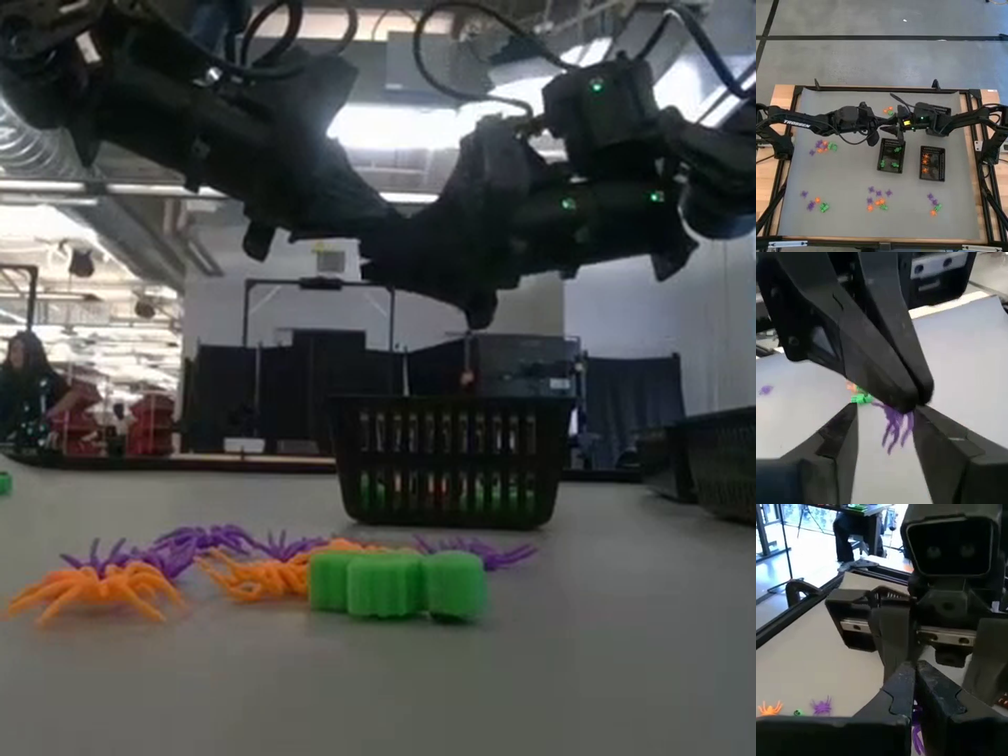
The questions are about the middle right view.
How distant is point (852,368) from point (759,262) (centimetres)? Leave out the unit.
6

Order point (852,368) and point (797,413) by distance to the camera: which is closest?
point (852,368)

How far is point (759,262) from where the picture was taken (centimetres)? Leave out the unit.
9

